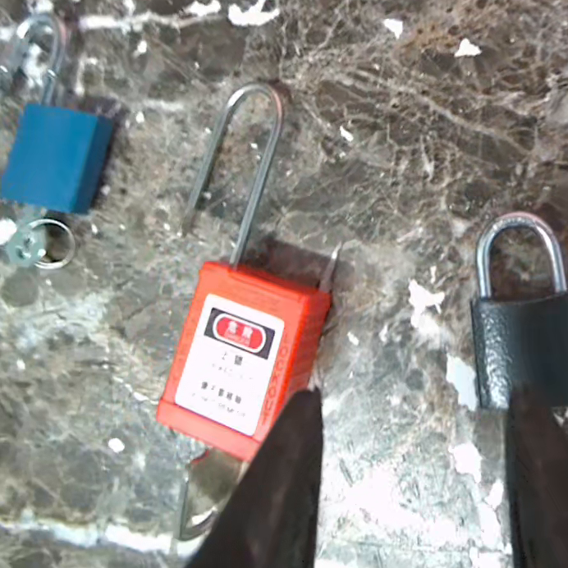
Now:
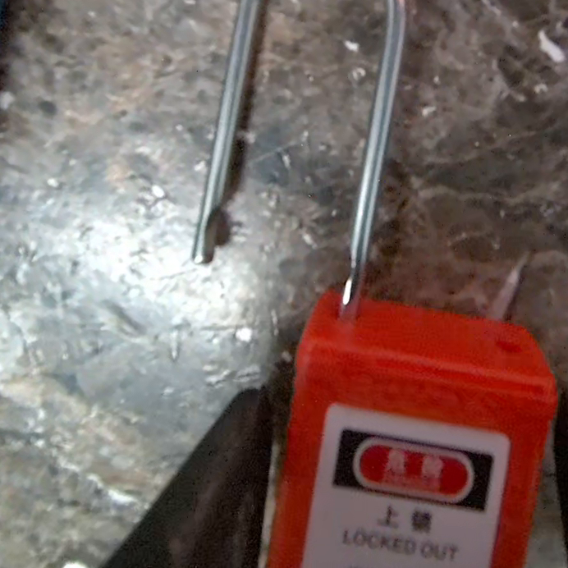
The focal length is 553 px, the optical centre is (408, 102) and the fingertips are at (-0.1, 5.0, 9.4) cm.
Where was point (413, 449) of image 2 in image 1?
[241, 322]
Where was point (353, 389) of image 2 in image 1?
[218, 288]
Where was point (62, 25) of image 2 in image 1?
[132, 153]
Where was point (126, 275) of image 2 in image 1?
[150, 271]
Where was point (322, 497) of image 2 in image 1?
[197, 341]
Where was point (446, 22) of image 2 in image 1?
[296, 128]
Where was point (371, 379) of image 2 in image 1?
[229, 280]
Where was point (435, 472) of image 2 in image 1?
[248, 335]
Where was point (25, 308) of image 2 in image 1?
[105, 292]
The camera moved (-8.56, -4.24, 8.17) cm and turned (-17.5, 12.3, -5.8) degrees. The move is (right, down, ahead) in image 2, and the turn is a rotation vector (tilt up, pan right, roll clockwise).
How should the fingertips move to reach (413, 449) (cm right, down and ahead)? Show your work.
In image 1: (241, 322)
Lens distortion: small
With the camera's turn undone = (241, 322) rotated by (17.5, -12.3, 5.8) degrees = (103, 130)
Disparity in y = 130 - 449 = -319 px
Pixels from centre = 130 - 102 = 28 px
Depth = (focal length · move down - pixels from centre · move ahead) / disparity = (553 · (-4.24) - 28 · 8.17) / (-319) = (-2344.72 - 228.76) / (-319) = -2573.48 / (-319) = 8.1 cm
Right of the camera ≈ 0.1 cm
Down from the camera ≈ 4.7 cm
From the fingertips = (right, down, depth) - fingertips = (0.1, 4.7, 8.1) - (-0.1, 5.0, 9.4) = (0.2, -0.3, -1.3) cm
If I closed now, would that point be between the fingertips? yes
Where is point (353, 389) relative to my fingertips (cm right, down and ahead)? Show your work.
In image 1: (218, 288)
Lens distortion: small
With the camera's turn undone = (218, 288) rotated by (17.5, -12.3, 5.8) degrees = (75, 95)
Disparity in y = 95 - 389 = -294 px
Pixels from centre = 95 - 102 = -7 px
Depth = (focal length · move down - pixels from centre · move ahead) / disparity = (553 · (-4.24) - (-7) · 8.17) / (-294) = (-2344.72 - (-57.19)) / (-294) = -2287.53 / (-294) = 7.8 cm
Right of the camera ≈ -0.8 cm
Down from the camera ≈ 3.8 cm
From the fingertips = (right, down, depth) - fingertips = (-0.8, 3.8, 7.8) - (-0.1, 5.0, 9.4) = (-0.7, -1.2, -1.6) cm
If I closed now, would that point be between the fingertips? no
